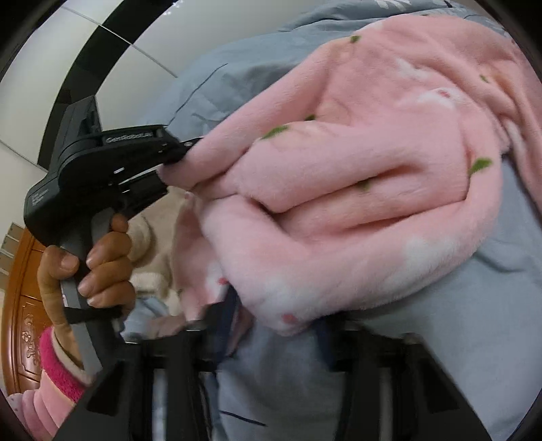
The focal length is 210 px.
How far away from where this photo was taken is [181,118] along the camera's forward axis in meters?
0.33

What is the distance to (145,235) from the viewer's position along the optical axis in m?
0.36

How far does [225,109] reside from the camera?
30.3cm

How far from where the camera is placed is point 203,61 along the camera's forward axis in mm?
293

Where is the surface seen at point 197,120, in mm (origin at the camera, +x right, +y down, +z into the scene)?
(-133, -206, 322)

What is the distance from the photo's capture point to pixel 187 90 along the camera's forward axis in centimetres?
30.8

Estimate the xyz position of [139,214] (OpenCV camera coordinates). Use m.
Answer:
(-0.278, -0.042, 0.377)

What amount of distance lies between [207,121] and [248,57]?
139 mm

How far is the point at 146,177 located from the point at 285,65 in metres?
0.26

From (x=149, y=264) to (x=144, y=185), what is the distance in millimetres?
242

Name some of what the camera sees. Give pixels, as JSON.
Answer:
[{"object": "pink garment", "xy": [356, 176]}, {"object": "carved wooden panel", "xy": [23, 305]}]

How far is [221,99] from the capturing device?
0.962 ft

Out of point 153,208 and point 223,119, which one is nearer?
point 223,119

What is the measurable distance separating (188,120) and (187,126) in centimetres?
1.0

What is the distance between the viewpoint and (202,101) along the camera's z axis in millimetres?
301

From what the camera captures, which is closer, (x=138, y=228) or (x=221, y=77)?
(x=221, y=77)

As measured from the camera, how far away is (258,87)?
27.5 centimetres
